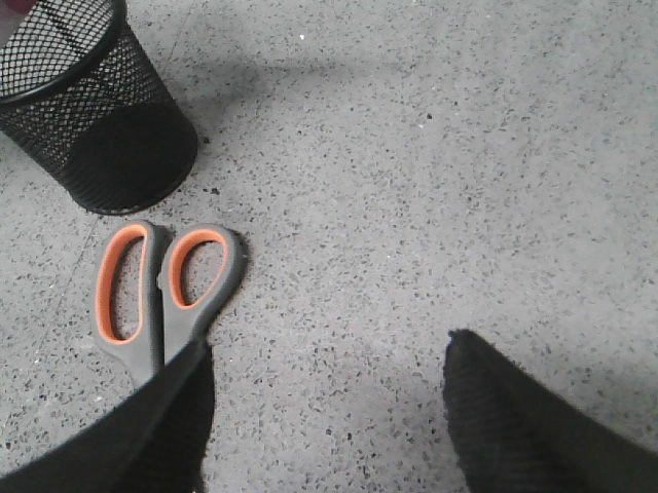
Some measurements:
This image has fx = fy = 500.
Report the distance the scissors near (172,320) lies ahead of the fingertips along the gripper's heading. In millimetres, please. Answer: For the fingertips to be even with the scissors near (172,320), the arm must advance 113 millimetres.
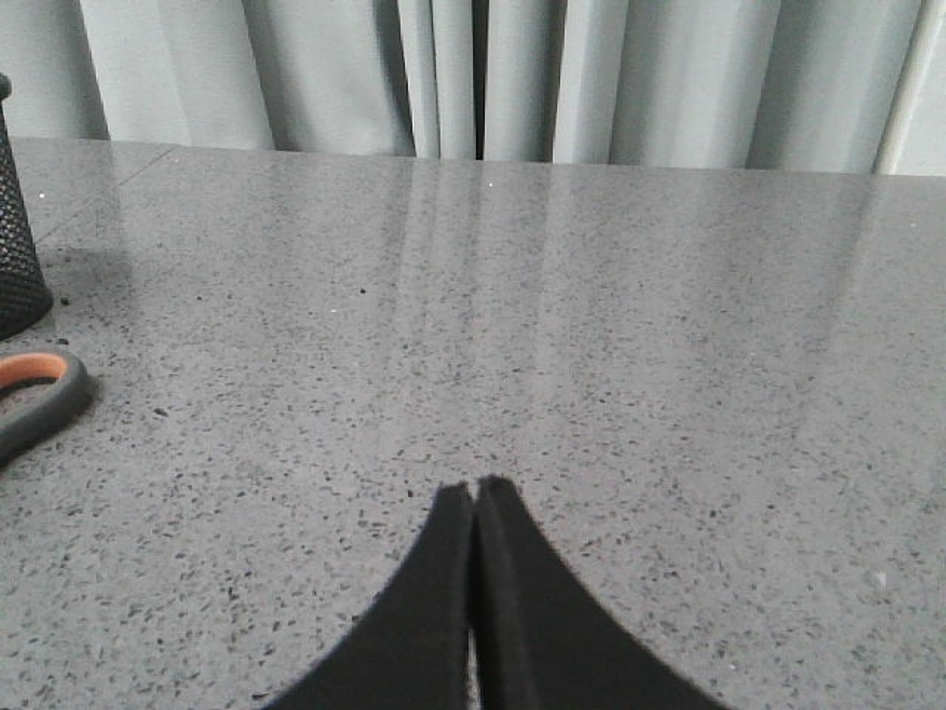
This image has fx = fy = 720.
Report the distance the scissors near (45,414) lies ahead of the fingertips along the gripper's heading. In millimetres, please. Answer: For the fingertips to be even with the scissors near (45,414), the arm must advance 121 millimetres.
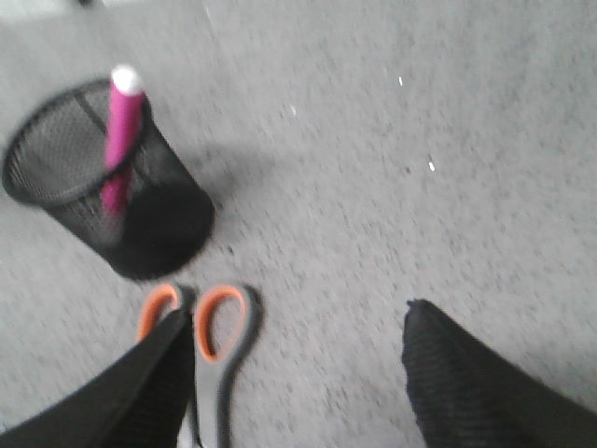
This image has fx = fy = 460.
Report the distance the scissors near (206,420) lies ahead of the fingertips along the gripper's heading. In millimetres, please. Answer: For the fingertips to be even with the scissors near (206,420), the arm must advance 87 millimetres.
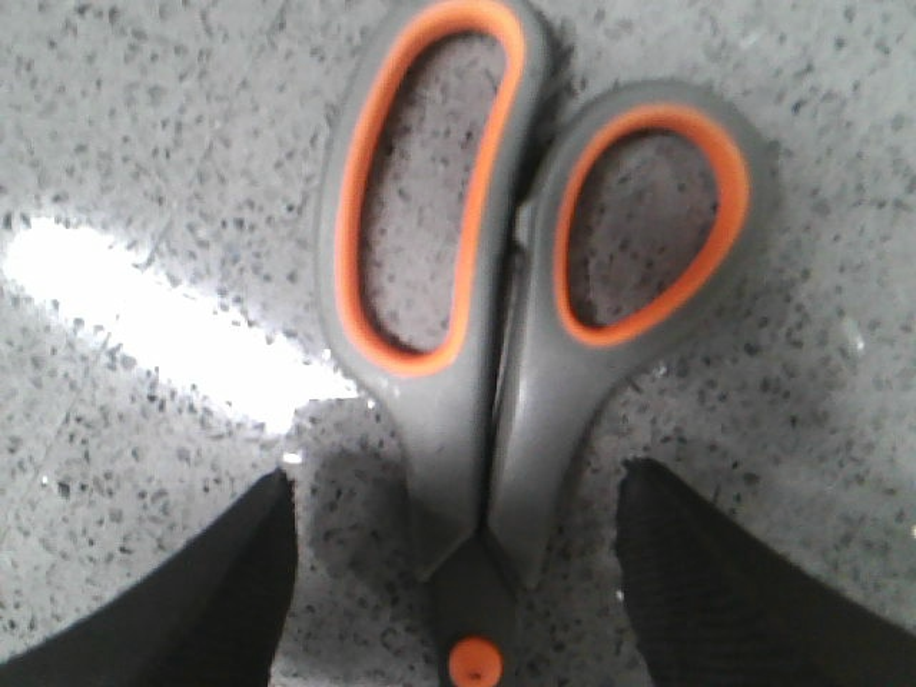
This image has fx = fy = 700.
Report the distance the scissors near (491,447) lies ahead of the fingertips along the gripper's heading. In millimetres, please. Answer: For the fingertips to be even with the scissors near (491,447), the arm must advance 14 millimetres.
